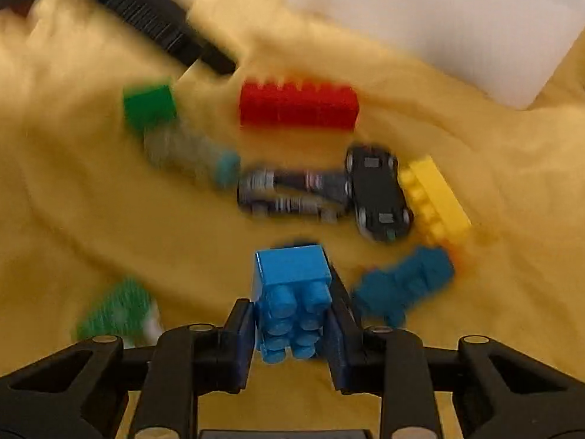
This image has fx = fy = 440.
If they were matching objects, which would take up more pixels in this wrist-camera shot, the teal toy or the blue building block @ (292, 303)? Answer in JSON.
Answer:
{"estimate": "the blue building block"}
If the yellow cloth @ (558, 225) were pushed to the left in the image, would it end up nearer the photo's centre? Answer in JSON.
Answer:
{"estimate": "yes"}
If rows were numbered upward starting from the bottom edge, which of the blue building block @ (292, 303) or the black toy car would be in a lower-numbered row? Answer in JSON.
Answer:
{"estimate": "the blue building block"}
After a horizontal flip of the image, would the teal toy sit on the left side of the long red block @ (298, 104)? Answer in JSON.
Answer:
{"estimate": "yes"}
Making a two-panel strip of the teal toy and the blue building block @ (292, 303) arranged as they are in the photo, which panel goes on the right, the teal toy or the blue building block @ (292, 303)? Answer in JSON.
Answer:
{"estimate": "the teal toy"}
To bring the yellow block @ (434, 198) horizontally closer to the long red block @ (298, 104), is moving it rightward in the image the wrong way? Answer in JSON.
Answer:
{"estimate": "yes"}
